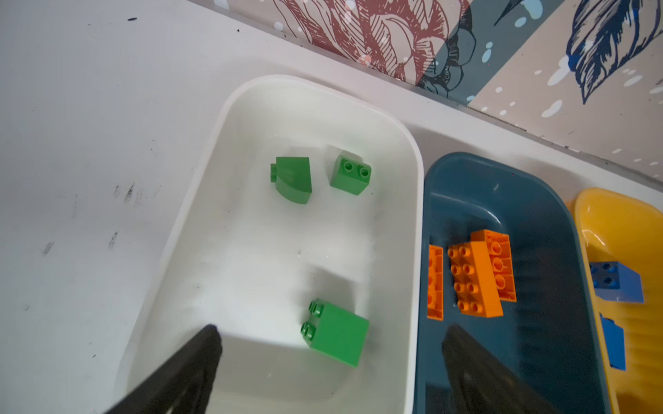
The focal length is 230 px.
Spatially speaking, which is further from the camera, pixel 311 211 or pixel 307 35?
pixel 307 35

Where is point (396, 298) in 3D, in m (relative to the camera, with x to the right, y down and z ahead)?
(0.051, 0.068, 0.177)

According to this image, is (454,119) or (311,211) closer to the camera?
(311,211)

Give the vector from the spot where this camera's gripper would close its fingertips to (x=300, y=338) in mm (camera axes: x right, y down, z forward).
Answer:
(-24, 56, 100)

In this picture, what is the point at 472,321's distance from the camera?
23.6 centimetres

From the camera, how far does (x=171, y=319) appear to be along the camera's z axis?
152 mm

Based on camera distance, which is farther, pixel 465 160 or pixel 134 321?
pixel 465 160

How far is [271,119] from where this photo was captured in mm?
218

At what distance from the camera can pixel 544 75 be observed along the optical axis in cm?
30.6

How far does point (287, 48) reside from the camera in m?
0.281

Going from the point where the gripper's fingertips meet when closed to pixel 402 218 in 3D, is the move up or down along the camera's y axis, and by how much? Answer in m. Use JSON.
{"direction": "up", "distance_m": 0.038}

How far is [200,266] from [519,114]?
0.465 metres

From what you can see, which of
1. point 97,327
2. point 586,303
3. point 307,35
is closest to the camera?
point 97,327

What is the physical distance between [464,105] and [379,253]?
0.927ft

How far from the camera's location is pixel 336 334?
0.564ft

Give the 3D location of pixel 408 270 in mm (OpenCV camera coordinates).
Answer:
(58, 48, 173)

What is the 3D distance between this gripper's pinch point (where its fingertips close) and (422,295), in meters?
0.096

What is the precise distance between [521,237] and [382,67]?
0.269m

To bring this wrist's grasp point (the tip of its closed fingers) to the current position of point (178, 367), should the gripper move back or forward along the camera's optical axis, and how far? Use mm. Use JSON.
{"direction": "back", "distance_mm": 24}

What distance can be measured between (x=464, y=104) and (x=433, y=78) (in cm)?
7.0

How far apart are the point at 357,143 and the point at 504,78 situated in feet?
0.813

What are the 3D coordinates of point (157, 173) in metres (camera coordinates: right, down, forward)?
(-0.153, -0.023, 0.205)

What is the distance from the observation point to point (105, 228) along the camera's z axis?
185 mm

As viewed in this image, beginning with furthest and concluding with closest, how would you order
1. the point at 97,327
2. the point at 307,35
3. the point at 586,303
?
the point at 307,35
the point at 586,303
the point at 97,327

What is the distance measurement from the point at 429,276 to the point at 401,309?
0.073 metres

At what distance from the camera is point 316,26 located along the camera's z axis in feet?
0.991

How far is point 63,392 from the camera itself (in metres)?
0.154
